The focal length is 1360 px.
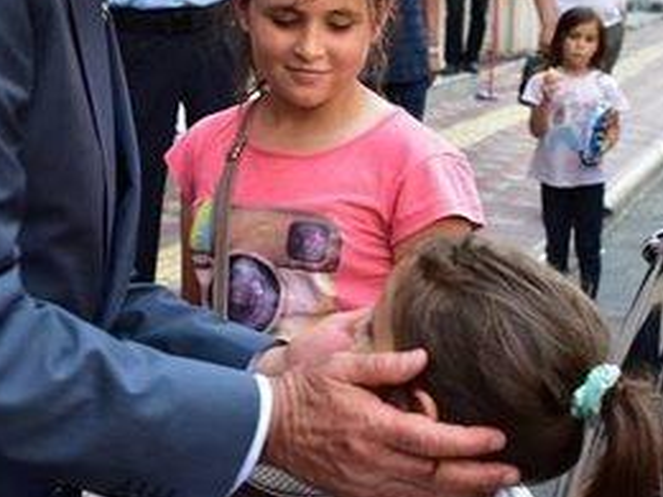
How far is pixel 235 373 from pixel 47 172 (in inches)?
10.5

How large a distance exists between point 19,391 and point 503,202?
6.62m

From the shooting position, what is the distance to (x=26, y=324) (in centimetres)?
117

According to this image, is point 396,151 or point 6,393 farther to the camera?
point 396,151

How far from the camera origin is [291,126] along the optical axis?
91.0 inches

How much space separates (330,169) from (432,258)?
0.71 metres

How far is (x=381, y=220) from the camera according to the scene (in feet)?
7.21

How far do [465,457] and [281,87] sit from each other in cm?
103

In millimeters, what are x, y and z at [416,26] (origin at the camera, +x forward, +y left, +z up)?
(5343, -336, 875)

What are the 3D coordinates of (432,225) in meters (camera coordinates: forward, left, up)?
(2.17, -0.16, 0.04)

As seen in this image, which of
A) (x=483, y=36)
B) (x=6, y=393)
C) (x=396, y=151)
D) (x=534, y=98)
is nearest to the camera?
(x=6, y=393)

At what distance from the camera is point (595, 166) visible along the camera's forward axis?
555 cm

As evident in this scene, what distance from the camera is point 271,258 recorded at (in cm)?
221

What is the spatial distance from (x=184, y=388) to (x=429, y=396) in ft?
1.01

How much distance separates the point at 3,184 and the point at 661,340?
110cm

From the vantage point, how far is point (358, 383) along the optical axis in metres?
1.37

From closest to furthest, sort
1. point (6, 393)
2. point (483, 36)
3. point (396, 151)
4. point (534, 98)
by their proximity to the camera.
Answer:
point (6, 393) < point (396, 151) < point (534, 98) < point (483, 36)

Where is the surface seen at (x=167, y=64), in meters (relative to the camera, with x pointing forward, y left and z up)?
(4.51, 0.55, 0.62)

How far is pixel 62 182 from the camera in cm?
128

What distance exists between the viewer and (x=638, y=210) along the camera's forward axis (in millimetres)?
8092

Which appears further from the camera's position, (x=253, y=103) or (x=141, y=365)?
(x=253, y=103)

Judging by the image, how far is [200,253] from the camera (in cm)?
232

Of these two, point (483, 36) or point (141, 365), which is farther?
point (483, 36)
